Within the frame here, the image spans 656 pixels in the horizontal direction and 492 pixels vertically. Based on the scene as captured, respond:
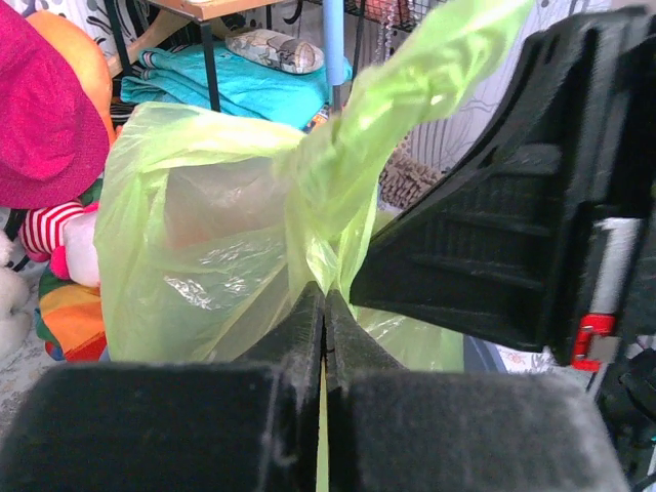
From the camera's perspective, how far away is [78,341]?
1.624ft

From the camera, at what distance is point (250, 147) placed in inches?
6.91

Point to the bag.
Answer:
[204, 236]

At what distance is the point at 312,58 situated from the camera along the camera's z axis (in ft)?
1.824

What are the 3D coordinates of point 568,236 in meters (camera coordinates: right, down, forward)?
(0.088, -0.006, 0.145)

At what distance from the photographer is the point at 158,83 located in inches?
21.50

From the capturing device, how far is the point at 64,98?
17.41 inches

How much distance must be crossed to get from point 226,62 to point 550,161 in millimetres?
542

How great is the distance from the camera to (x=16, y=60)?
392 mm

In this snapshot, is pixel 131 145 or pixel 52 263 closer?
pixel 131 145

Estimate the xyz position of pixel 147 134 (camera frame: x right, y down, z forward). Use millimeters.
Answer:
(-80, -52, 176)

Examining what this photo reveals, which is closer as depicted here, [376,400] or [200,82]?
[376,400]

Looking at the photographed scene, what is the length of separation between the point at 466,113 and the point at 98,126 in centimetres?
65.0

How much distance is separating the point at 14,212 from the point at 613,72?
667 millimetres

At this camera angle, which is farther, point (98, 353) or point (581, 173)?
point (98, 353)

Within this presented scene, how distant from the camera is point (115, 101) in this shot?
62.1 centimetres

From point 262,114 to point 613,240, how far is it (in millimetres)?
448

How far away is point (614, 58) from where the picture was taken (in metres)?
0.118
